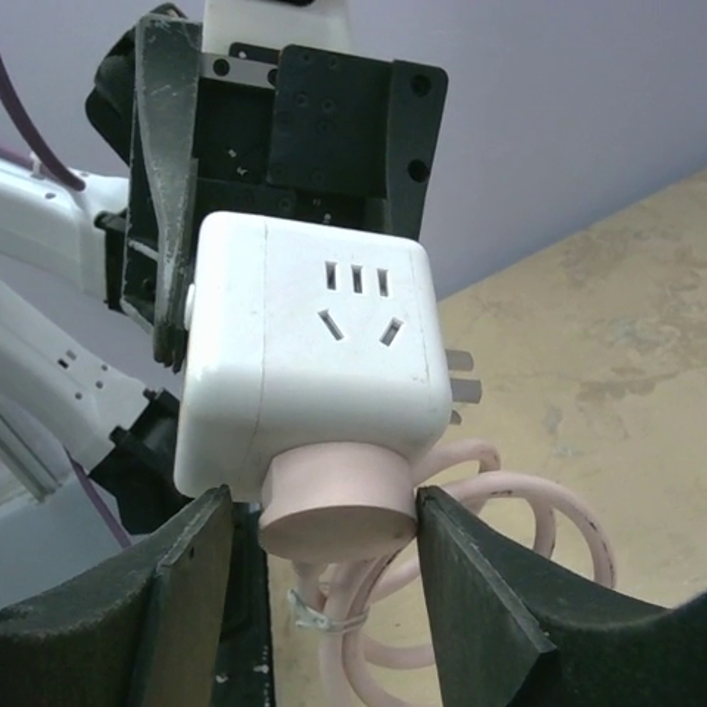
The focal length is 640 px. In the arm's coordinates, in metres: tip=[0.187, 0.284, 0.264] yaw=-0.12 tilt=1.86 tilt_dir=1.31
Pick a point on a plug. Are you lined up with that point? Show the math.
Plug: pixel (314, 374)
Where the gripper would land if it went straight down: (324, 475)
Error right in the image ≈ 0.011 m
Error up in the image ≈ -0.006 m, after correcting for the viewing angle (in raw pixels, the point is above the landing spot)
Image right, in the arm's axes = (cos(yaw), sin(yaw)) = (cos(-0.12), sin(-0.12)) = (0.993, -0.120)
Image up, in the arm's axes = (-sin(yaw), cos(yaw)) = (0.120, 0.993)
Move = error right × image right + error up × image up = 0.011 × (0.993, -0.120) + (-0.006) × (0.120, 0.993) = (0.010, -0.007) m
Target = tip + move = (0.187, 0.284) + (0.010, -0.007) = (0.197, 0.277) m
Length of the move = √(0.010² + (-0.007)²) = 0.012 m
Lined up (within 0.02 m)? 0.012 < 0.02, so yes
